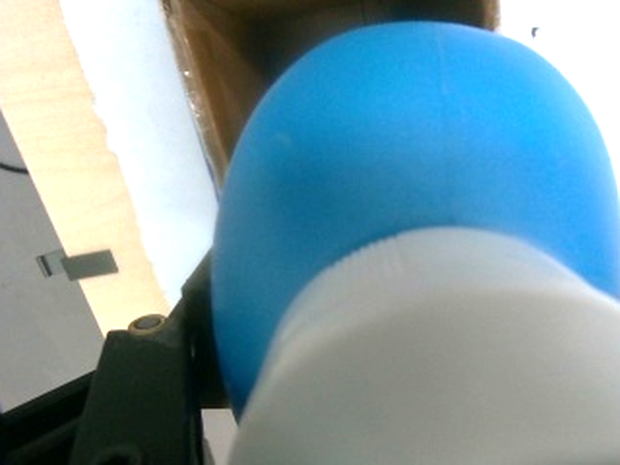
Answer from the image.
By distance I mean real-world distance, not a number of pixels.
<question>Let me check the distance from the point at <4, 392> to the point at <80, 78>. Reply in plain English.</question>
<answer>Roughly 133.9 cm in a straight line.</answer>
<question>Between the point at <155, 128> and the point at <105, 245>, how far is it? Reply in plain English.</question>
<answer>About 11.5 cm.</answer>
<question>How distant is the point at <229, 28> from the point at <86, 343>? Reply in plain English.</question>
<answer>Estimated: 123.3 cm.</answer>
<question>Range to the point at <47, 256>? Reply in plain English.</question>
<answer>It's 40.0 cm away.</answer>
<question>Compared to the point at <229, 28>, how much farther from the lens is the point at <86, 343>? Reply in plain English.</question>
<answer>The point at <86, 343> sits 100.9 cm further back.</answer>
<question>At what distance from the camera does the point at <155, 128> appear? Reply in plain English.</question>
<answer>Estimated at 31.9 cm.</answer>
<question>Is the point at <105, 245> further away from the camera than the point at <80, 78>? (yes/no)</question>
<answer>Yes</answer>
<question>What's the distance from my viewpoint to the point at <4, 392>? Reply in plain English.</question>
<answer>Around 128.3 cm.</answer>
